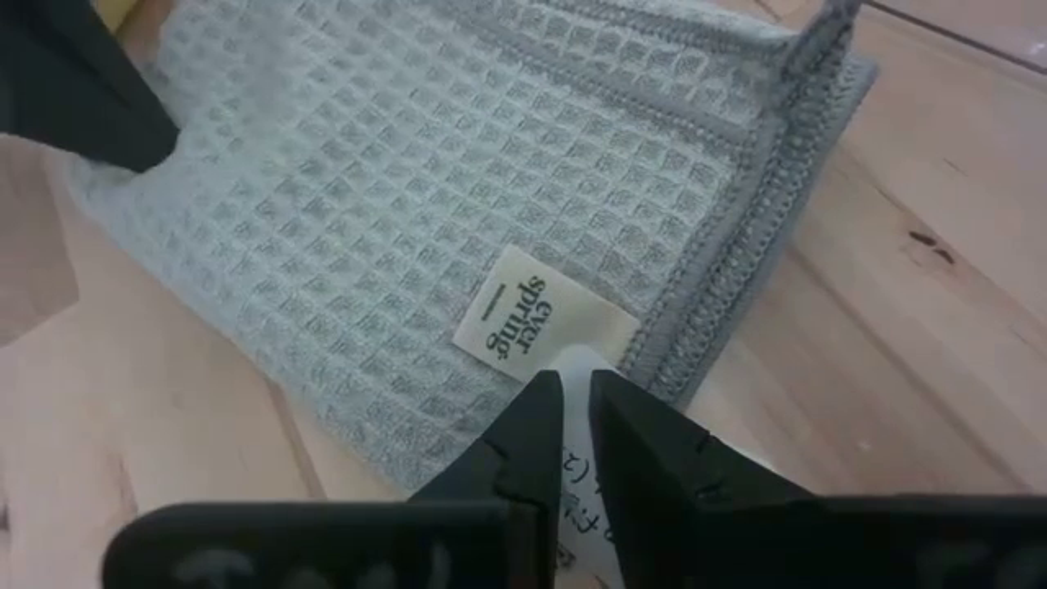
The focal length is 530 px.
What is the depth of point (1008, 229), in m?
0.11
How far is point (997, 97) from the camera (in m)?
0.12
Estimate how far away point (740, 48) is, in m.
0.12
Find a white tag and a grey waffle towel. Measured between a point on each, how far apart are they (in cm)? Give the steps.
White tag: at (532, 316), depth: about 11.6 cm
Grey waffle towel: at (422, 131), depth: about 13.9 cm
Gap across the image: about 5.5 cm
Depth gap = 13.9 - 11.6 = 2.3 cm
Straight-line distance = sqrt(gap across the image^2 + depth gap^2) = sqrt(5.5^2 + 2.3^2) = 6.0 cm
